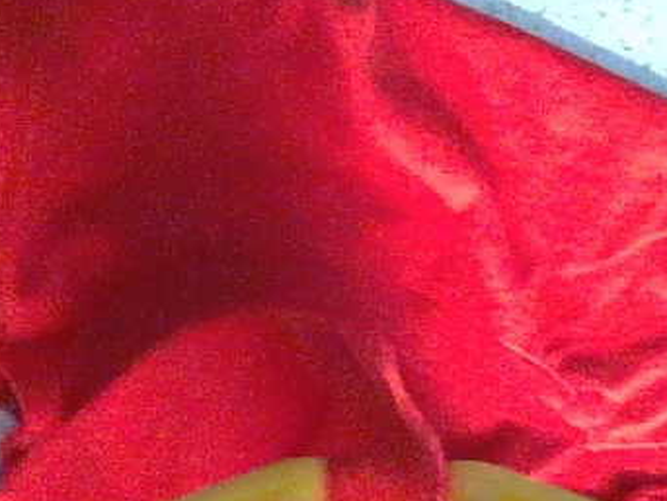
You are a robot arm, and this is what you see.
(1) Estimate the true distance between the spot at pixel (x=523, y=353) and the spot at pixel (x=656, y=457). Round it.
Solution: ~4 in.
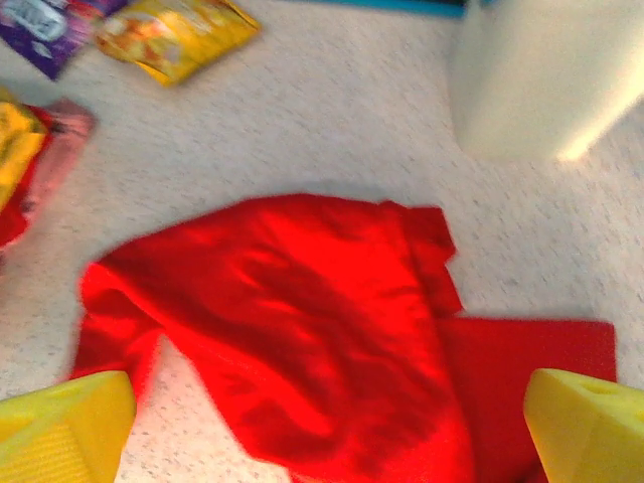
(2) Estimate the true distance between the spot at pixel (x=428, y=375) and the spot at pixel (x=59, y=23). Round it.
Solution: ~20 in.
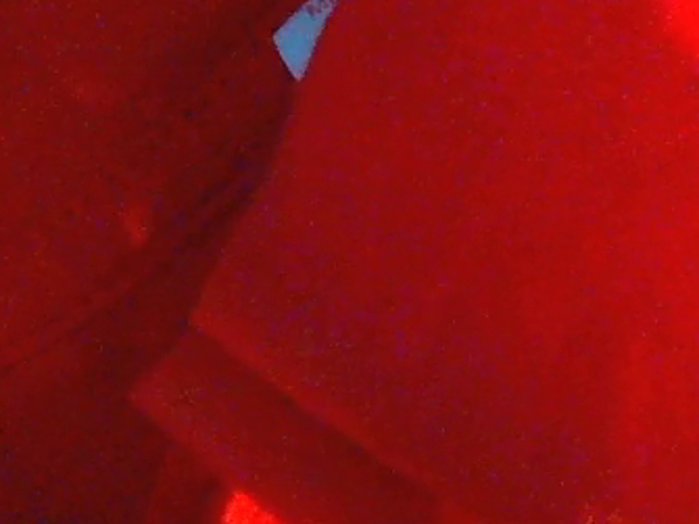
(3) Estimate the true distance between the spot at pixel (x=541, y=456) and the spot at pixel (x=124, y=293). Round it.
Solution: ~2 in.
